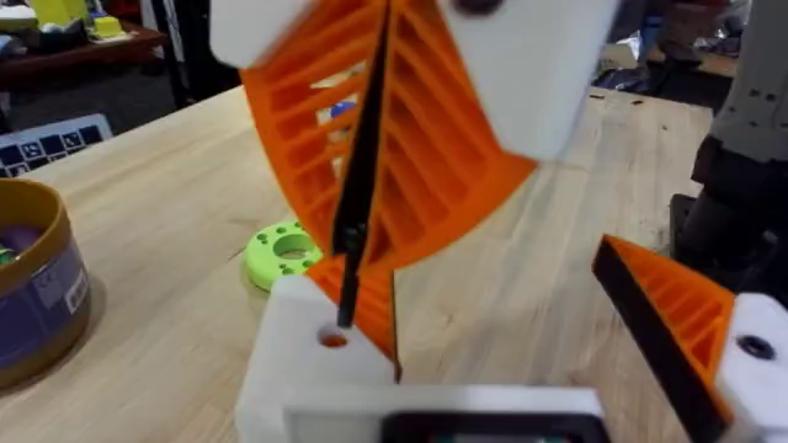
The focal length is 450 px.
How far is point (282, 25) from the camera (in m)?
0.119
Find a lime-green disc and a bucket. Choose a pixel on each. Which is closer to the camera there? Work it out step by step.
Lime-green disc: pixel (286, 251), depth ≈ 43.1 cm
Bucket: pixel (30, 295), depth ≈ 28.3 cm
Depths: 28.3 < 43.1
Closer: bucket
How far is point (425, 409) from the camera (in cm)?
9.4
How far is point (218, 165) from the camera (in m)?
0.568
